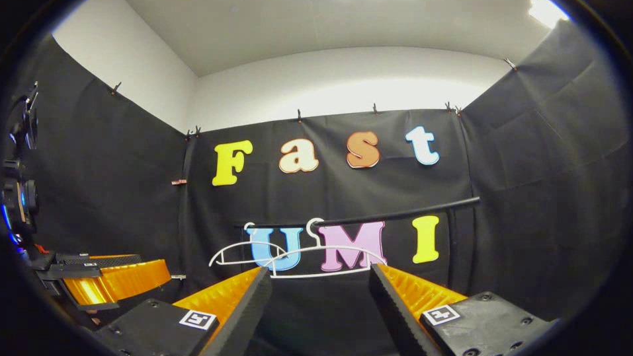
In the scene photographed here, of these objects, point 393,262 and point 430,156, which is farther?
point 430,156

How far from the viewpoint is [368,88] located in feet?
5.831

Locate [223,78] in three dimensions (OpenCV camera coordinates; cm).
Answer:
(-111.3, -133.8, 209.6)

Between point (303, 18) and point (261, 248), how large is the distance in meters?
2.355

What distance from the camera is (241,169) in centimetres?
123.5

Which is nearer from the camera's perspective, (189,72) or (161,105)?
(161,105)

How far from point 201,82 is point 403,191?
8.731 feet

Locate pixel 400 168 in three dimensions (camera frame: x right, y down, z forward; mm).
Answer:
(481, -57, 1141)

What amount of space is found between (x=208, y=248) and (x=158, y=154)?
2.424 ft

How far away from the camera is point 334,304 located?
0.954 m

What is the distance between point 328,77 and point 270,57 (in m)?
0.898

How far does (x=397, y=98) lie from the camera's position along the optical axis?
170.0cm

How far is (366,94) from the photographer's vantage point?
1.755 meters

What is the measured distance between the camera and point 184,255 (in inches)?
42.06

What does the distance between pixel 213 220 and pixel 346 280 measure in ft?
2.804

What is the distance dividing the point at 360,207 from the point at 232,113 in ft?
5.266

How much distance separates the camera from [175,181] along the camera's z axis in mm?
1165

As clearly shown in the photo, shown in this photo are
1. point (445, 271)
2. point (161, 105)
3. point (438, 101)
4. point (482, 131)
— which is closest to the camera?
point (445, 271)

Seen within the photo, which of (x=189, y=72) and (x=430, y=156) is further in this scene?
(x=189, y=72)

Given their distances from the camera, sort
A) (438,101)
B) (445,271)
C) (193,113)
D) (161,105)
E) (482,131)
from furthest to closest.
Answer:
(193,113), (161,105), (438,101), (482,131), (445,271)

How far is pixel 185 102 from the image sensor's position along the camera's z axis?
1980 mm

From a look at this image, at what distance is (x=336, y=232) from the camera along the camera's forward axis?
1053 mm

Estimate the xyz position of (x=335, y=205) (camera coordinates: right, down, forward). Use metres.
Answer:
(0.102, 0.169, 1.115)
